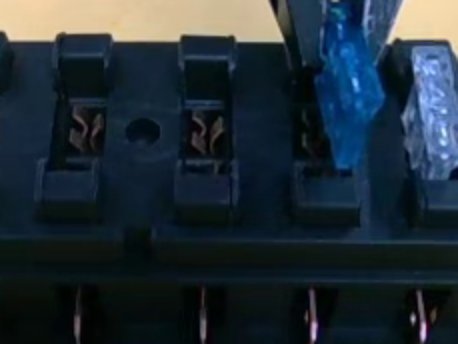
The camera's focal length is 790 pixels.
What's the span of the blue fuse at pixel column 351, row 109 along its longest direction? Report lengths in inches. It's about 0.8 inches long.
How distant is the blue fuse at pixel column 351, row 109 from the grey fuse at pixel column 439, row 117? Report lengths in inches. ~0.6 inches
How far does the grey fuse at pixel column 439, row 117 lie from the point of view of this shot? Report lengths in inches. Maybe 3.9 inches.
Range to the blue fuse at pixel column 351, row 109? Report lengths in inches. 3.7 inches, roughly.
